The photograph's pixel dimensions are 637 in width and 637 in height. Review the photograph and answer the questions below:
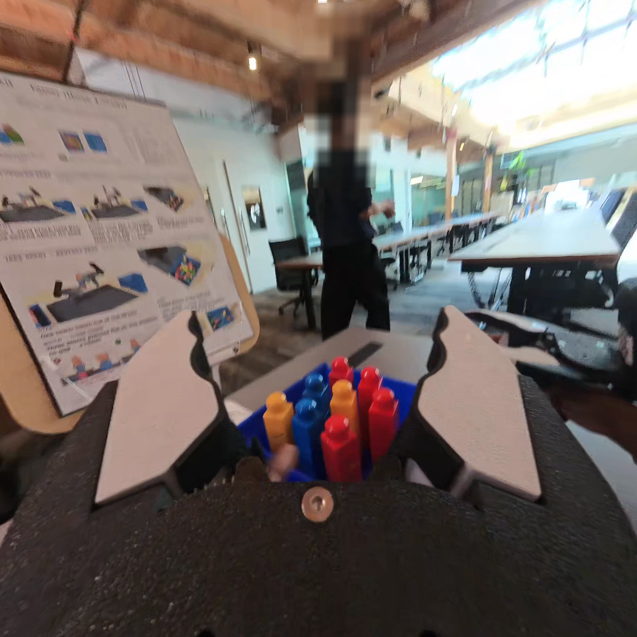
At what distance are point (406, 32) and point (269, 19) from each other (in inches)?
72.01

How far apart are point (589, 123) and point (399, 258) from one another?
13.659 feet

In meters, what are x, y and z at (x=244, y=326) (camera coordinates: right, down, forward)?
(-0.141, 0.016, 0.510)

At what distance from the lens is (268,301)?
456.3 cm

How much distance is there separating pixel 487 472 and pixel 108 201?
1.695 ft

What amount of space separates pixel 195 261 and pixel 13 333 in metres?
0.236

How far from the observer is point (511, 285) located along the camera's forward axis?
156.9 cm

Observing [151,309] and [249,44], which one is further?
[249,44]

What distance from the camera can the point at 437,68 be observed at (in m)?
4.602

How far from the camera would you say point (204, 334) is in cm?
45.3

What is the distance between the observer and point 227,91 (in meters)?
4.096

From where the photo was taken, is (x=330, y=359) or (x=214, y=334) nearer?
(x=214, y=334)

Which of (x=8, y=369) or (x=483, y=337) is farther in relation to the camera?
(x=8, y=369)

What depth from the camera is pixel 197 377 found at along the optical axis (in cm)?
8.2

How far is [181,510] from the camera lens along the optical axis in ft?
0.161

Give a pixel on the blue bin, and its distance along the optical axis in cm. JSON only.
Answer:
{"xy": [403, 389], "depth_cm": 41.4}

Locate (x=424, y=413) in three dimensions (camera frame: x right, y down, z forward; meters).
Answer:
(0.028, 0.025, 0.071)

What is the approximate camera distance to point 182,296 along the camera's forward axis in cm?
43.7

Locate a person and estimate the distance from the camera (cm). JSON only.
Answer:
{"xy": [348, 248], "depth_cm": 152.8}
